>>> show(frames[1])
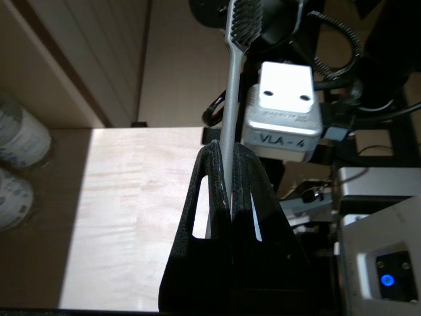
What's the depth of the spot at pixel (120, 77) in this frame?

About 41.3 inches

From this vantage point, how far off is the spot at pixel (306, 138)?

About 6.1 inches

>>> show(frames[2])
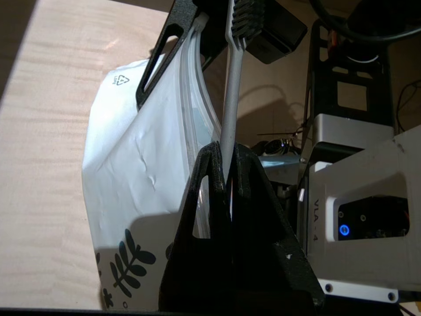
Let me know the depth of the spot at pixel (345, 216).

About 18.0 inches

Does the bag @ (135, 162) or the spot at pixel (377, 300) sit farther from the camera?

The spot at pixel (377, 300)

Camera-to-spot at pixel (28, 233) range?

About 8.8 inches

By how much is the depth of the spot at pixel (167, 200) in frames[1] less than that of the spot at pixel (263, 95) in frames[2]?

33.3 inches

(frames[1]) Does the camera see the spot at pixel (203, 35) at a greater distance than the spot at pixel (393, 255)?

Yes

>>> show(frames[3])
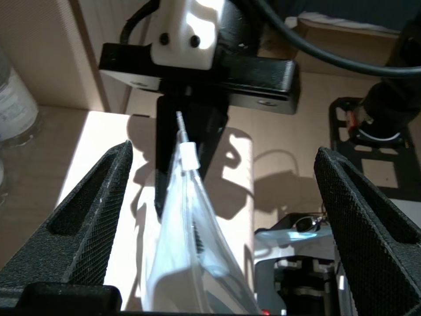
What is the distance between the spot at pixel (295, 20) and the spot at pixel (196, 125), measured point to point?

About 48.3 inches

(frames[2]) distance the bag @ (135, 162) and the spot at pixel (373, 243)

About 10.6 inches

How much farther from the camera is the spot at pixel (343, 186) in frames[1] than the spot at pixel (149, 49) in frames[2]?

7.8 inches

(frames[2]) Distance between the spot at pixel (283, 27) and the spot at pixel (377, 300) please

About 16.5 inches

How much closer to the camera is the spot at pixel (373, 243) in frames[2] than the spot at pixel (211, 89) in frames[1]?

39.9 inches

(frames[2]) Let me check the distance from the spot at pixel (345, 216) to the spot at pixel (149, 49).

About 15.0 inches

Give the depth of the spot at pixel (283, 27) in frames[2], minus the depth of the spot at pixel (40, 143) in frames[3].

-6.1 inches

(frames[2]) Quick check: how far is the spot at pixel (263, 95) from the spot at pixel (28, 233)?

About 43.4 inches

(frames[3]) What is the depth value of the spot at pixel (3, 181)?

About 10.6 inches

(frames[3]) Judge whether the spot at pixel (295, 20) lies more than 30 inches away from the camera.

Yes

